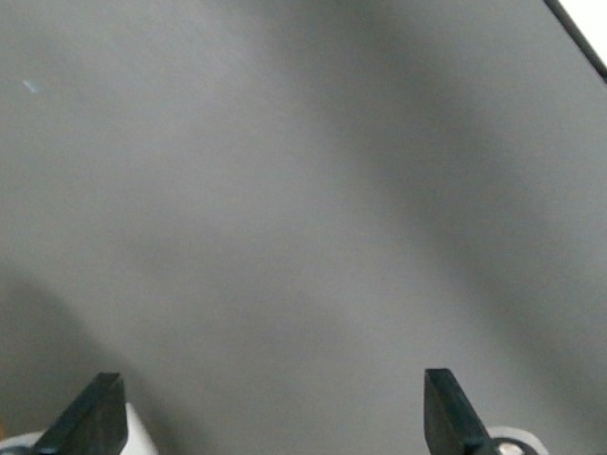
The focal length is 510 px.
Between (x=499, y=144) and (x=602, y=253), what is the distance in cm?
14.1

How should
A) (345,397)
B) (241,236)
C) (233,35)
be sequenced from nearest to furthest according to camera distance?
(233,35) → (241,236) → (345,397)

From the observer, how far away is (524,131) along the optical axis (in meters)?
0.427

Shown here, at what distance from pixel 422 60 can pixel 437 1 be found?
0.047 meters

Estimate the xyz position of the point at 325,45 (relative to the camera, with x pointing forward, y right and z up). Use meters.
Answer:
(0.400, 0.018, 0.144)

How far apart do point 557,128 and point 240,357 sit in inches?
13.15

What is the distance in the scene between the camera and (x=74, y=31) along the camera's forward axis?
38.1 cm

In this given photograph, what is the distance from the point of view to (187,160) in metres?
0.407

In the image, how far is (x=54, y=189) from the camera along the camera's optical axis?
403 millimetres

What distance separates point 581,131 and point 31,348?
49.7 centimetres

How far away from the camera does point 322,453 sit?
468 mm

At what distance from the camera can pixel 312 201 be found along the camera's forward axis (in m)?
0.423

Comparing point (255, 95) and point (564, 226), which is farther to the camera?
point (564, 226)

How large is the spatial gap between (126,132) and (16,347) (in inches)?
7.86

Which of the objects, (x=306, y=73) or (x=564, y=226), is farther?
(x=564, y=226)

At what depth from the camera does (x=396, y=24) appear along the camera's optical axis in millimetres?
401

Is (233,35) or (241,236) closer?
(233,35)

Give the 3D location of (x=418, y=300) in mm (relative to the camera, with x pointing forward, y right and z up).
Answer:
(448, 100, -64)

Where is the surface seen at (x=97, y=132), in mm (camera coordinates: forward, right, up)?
(397, -160, 74)

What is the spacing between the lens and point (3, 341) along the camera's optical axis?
423 mm

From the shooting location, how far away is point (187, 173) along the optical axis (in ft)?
1.344

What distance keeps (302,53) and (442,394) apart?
32.3 centimetres

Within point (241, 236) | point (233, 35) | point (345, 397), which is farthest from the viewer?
point (345, 397)
